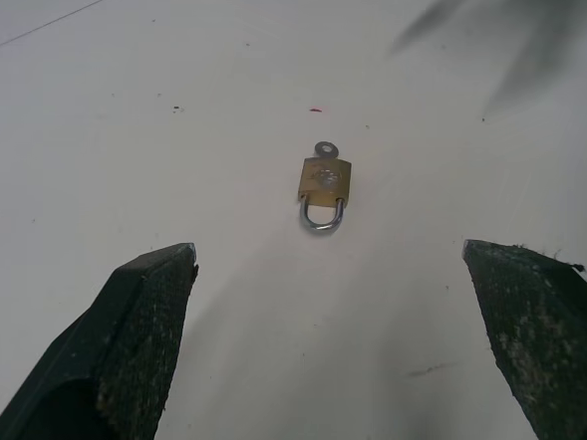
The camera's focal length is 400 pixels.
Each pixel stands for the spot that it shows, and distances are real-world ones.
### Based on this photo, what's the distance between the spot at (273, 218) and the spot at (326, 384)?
Best guess: 7.3 cm.

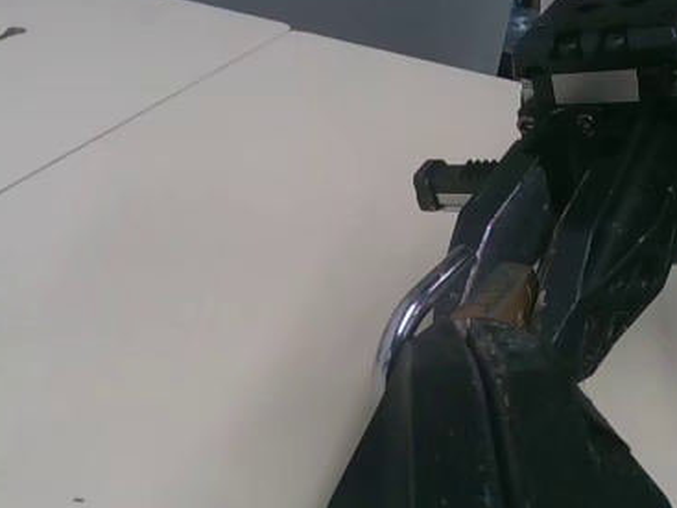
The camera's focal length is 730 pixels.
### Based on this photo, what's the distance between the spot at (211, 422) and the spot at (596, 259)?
Best guess: 16.0 cm.

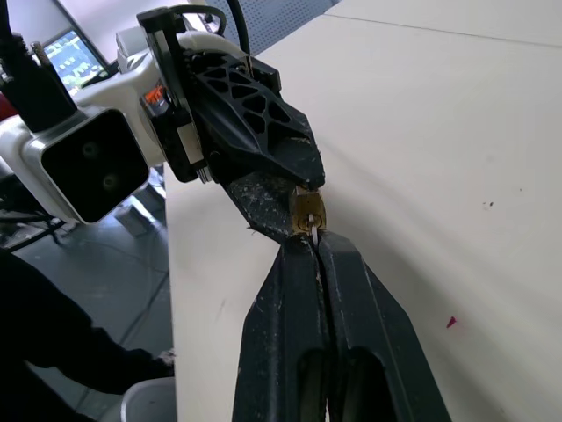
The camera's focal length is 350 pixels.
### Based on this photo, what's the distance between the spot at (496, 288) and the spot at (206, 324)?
Best guess: 17.3 cm.

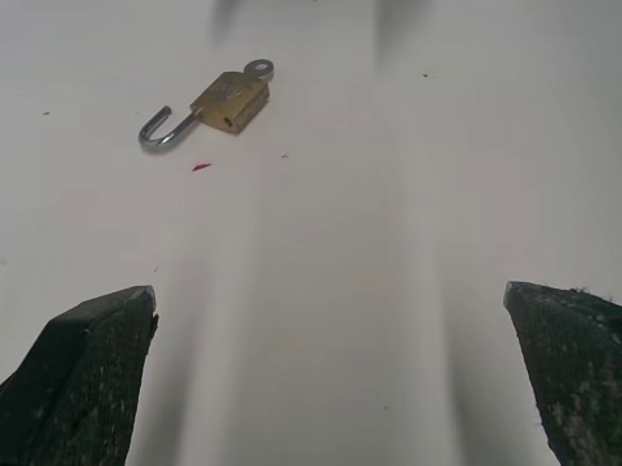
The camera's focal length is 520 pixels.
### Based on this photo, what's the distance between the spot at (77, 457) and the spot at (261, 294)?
Best guess: 9.3 cm.

